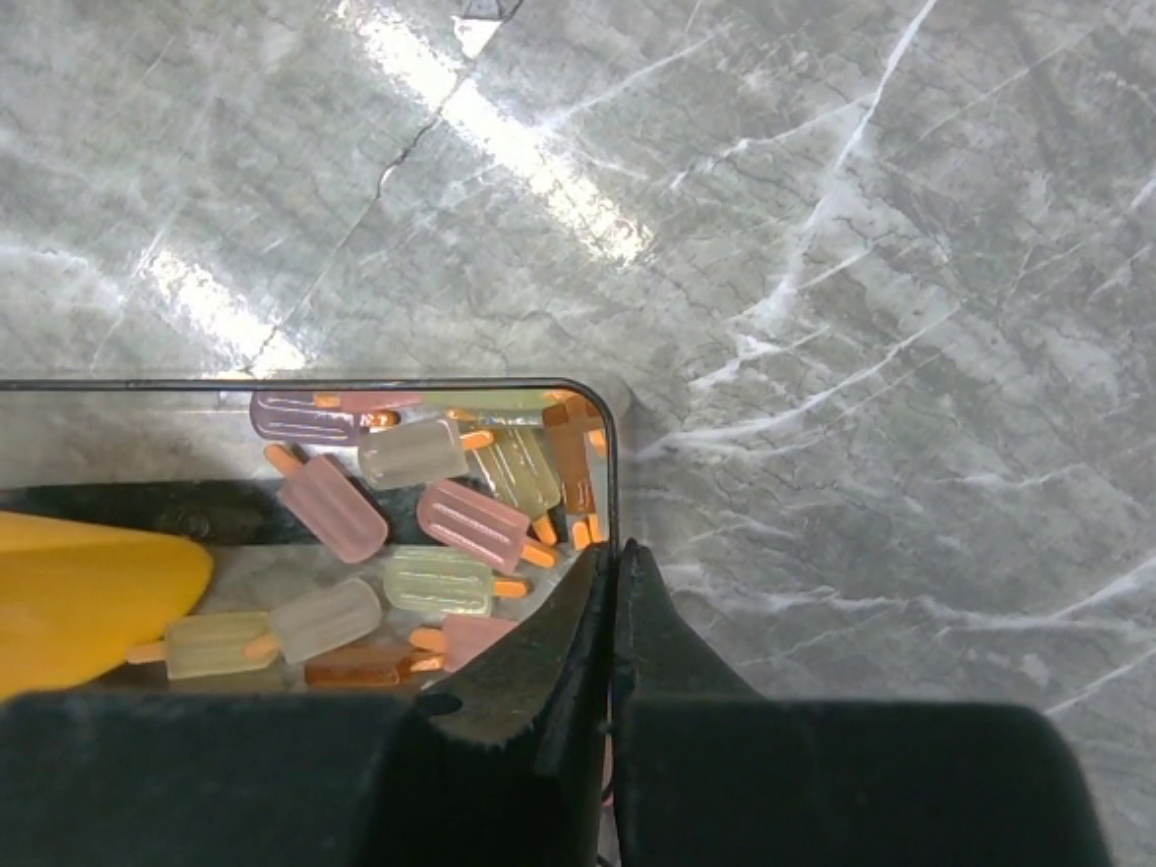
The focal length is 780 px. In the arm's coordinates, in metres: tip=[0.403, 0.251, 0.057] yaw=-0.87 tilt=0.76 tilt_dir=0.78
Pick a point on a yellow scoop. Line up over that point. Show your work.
Yellow scoop: at (89, 590)
Where the gripper would land: (635, 523)
Gap right in the picture ≈ -0.123 m
Gap up in the picture ≈ -0.013 m
Picture right, in the arm's axes = (cos(yaw), sin(yaw)) = (cos(-0.87), sin(-0.87)) = (0.645, -0.764)
Picture up, in the arm's axes = (-sin(yaw), cos(yaw)) = (0.764, 0.645)
Move = gap right · picture right + gap up · picture up = -0.123 · (0.645, -0.764) + (-0.013) · (0.764, 0.645) = (-0.089, 0.086) m
Goal = tip + move = (0.403, 0.251) + (-0.089, 0.086) = (0.314, 0.337) m
Length of the move = √((-0.089)² + 0.086²) = 0.124 m
Lined up before the move (within 0.02 m)? 0.124 ≥ 0.02, so no
